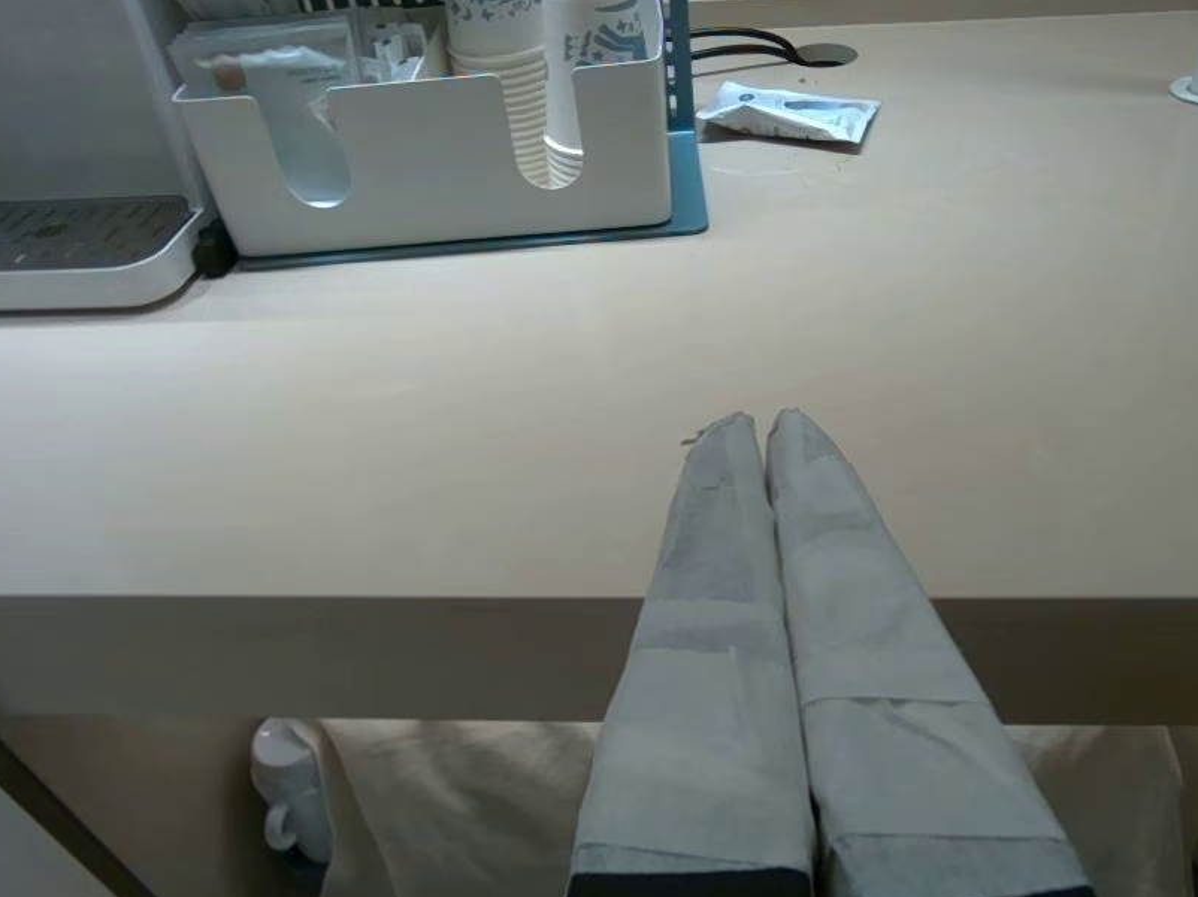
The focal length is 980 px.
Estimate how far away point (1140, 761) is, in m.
0.67
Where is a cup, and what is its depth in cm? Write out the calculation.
Position in the image: (595, 29)
Edge pixels: (547, 58), (650, 53)
Span in pixels = sqrt((650 - 547)^2 + (58 - 53)^2) = 103 px
Real span ≈ 5.9 cm
Depth = focal length * real span / span in pixels = 980 * 5.9 / 103 = 56.1 cm
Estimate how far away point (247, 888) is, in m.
0.77
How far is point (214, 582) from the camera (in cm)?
42.2
